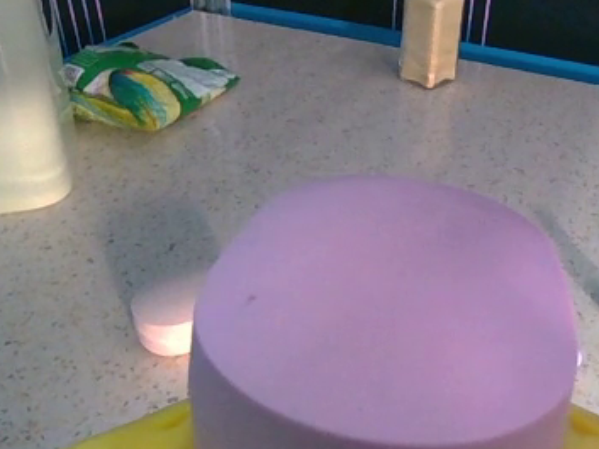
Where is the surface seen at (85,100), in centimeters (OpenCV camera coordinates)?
(-16.3, -9.6, 52.2)

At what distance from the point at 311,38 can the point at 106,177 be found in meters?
0.330

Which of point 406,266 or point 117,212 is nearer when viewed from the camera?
point 406,266

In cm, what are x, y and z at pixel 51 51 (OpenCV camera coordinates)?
(-15.8, -11.2, 43.8)

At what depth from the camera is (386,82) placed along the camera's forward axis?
2.025 feet

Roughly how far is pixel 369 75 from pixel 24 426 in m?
0.443

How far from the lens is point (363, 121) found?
549 millimetres

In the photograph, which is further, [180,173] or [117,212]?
[180,173]

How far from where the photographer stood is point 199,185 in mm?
473

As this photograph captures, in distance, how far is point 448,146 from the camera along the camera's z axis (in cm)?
51.1

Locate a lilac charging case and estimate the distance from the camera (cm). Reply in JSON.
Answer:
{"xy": [384, 366], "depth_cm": 5.7}

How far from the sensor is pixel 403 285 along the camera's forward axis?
65 mm

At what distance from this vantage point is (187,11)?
0.848m

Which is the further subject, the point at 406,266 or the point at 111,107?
the point at 111,107

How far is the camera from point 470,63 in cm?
65.6

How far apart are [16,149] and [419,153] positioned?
27.8cm

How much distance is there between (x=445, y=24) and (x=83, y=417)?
1.416ft

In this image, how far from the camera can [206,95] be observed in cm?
57.2
